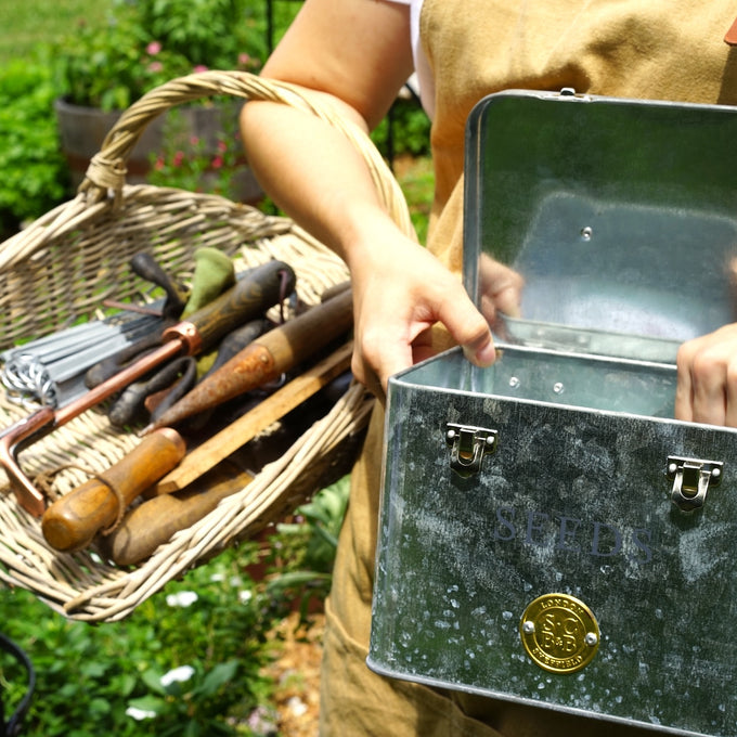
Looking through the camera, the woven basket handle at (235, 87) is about 1.350 meters away.
